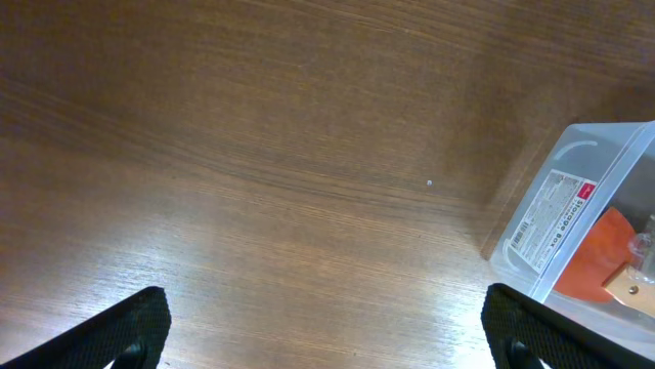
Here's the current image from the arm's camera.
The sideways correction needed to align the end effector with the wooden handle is 30.6 cm right.
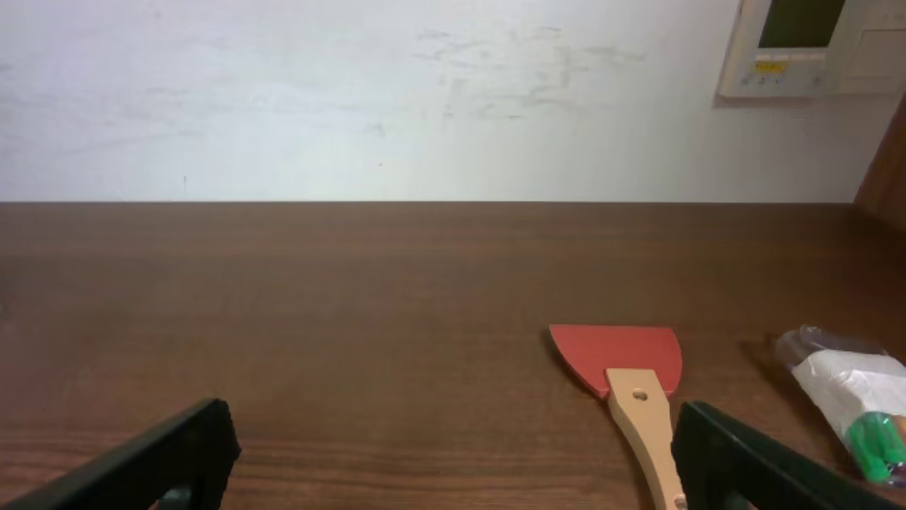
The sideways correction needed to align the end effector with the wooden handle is 12.2 cm right.
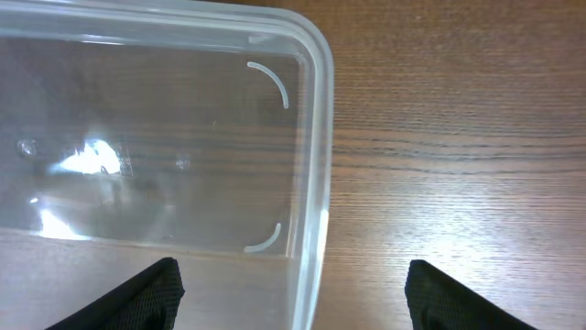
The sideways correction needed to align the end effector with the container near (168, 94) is 8.6 cm left.
